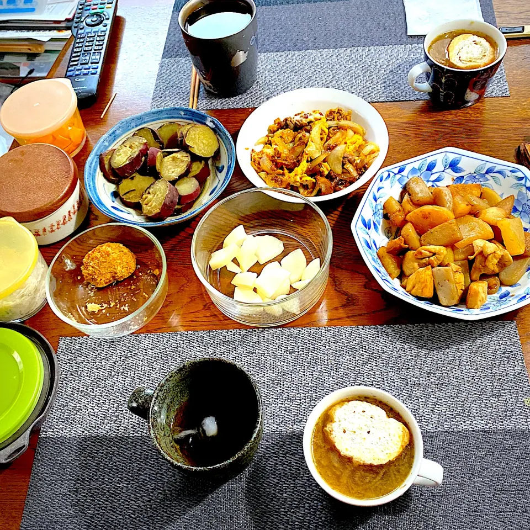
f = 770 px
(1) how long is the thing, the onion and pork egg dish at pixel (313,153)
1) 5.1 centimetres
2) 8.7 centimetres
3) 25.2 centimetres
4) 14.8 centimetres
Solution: 4)
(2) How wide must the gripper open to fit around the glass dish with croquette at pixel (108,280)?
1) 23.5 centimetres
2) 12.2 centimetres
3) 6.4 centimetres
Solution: 2)
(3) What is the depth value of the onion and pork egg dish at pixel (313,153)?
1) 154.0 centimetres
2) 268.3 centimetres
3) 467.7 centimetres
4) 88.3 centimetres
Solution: 4)
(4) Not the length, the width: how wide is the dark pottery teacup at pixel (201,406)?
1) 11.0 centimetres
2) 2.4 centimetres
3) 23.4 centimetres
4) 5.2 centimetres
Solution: 1)
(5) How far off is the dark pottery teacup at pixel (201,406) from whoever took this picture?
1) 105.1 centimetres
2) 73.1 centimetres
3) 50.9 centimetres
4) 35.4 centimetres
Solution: 2)
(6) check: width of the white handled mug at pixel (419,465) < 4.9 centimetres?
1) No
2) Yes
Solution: 1)
